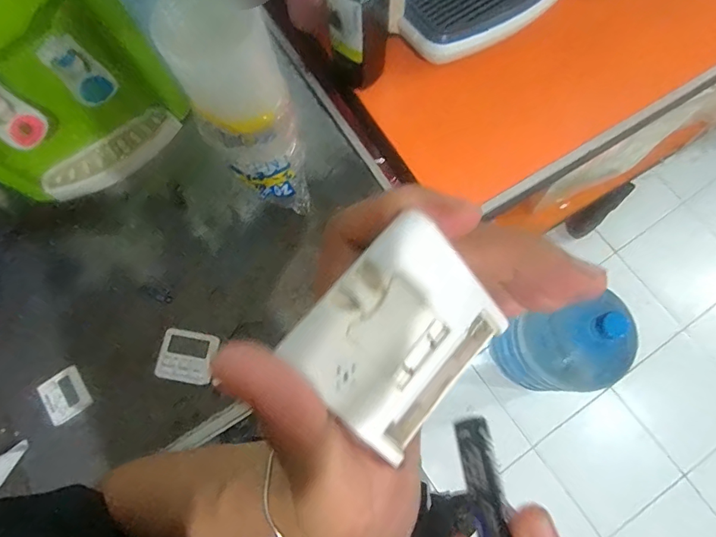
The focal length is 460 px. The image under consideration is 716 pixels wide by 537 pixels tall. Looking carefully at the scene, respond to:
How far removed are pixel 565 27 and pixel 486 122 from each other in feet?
0.671

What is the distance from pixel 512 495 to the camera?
130.3 centimetres

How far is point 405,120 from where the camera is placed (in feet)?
2.461

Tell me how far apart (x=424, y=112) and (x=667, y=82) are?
404 millimetres

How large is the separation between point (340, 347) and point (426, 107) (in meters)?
0.711

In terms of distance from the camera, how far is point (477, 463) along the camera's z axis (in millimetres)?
124

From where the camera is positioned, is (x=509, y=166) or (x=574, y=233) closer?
(x=509, y=166)

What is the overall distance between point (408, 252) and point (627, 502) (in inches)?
61.01

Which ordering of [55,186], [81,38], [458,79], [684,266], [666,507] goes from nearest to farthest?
[81,38] < [55,186] < [458,79] < [666,507] < [684,266]

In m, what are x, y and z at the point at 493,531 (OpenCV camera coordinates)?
(0.034, 0.066, 0.115)

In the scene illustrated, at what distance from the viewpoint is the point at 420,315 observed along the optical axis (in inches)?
5.05

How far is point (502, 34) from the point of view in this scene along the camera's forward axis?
26.12 inches

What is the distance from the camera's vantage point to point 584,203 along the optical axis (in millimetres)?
1407

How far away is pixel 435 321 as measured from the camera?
0.430 ft

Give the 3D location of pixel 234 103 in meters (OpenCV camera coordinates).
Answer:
(-0.122, -0.163, 0.448)

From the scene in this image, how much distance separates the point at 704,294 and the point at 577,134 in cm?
112.8

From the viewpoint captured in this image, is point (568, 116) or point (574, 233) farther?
point (574, 233)

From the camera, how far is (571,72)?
779 millimetres

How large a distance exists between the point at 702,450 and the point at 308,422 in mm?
1711

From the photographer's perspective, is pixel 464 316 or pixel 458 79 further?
pixel 458 79

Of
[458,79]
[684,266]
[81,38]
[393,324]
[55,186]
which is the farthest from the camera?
[684,266]

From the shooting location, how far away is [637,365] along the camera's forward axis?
1448 mm

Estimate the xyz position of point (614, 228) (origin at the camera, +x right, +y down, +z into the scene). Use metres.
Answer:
(0.855, -0.134, 1.523)
